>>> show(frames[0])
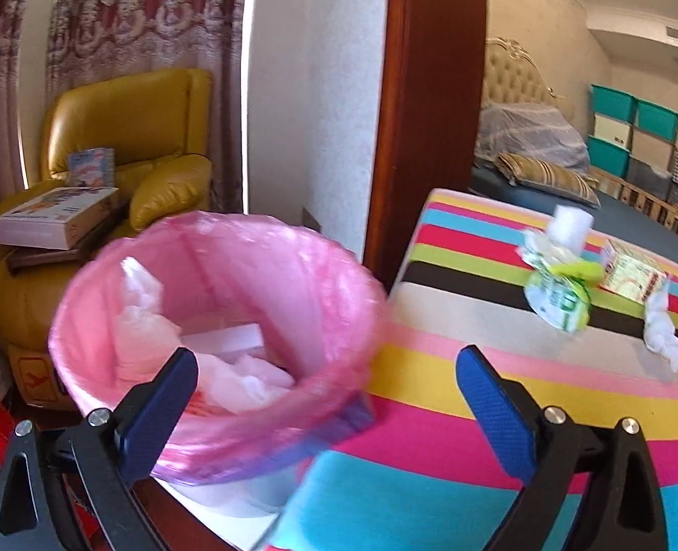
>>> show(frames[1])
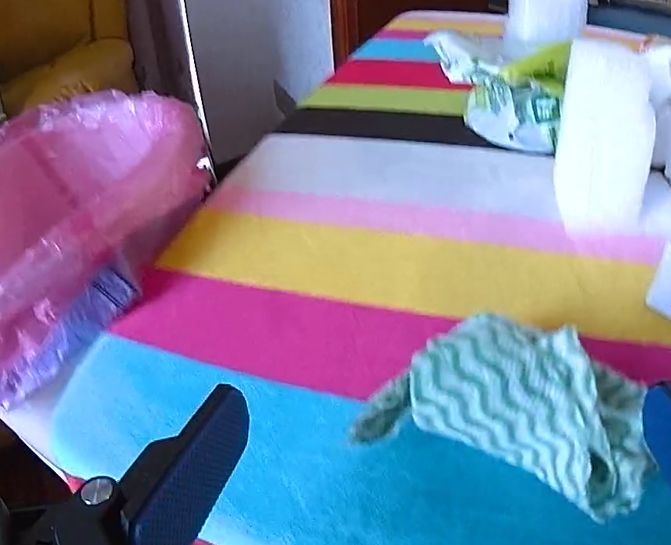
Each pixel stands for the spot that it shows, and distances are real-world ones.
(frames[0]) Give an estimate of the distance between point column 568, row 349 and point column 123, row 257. 39.6 centimeters
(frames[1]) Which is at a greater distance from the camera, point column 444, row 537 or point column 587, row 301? Point column 587, row 301
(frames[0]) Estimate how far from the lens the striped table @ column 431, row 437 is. 15.5 centimeters
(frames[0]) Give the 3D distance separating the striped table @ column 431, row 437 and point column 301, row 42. 149.7 centimeters
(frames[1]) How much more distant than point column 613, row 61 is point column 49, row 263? 2.4 centimeters
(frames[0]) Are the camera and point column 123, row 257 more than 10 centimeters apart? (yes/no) Yes
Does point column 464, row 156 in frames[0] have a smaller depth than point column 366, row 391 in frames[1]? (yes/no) No
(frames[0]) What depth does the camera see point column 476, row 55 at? 58.4 centimeters
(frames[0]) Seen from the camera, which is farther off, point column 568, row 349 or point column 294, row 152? Point column 294, row 152
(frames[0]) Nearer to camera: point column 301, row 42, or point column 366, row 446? Point column 366, row 446
